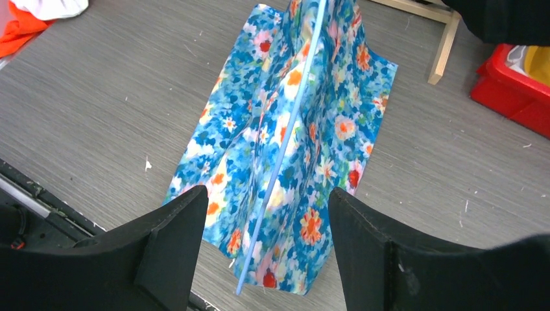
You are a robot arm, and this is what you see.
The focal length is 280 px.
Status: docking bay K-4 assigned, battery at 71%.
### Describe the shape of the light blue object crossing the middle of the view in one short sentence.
It is long, thin and straight, like a stick.

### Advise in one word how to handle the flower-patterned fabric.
Gently

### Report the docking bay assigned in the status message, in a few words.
Docking bay K-4

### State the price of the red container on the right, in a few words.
Can't tell from the photo.

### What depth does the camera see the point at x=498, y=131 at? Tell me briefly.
Maybe 401 mm.

